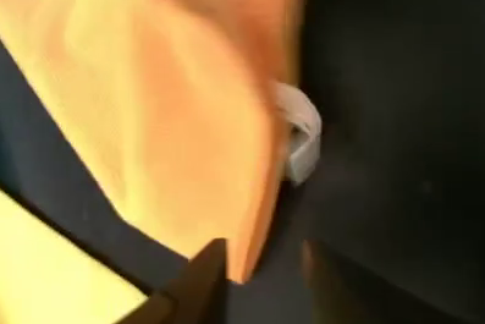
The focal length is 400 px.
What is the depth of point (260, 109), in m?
0.149
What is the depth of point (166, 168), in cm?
17.9
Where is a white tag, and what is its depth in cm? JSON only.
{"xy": [302, 114], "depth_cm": 15.5}
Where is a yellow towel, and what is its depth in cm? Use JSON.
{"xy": [27, 289], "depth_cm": 22.8}
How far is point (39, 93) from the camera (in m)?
0.216
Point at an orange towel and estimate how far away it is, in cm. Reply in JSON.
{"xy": [149, 51], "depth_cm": 17.1}
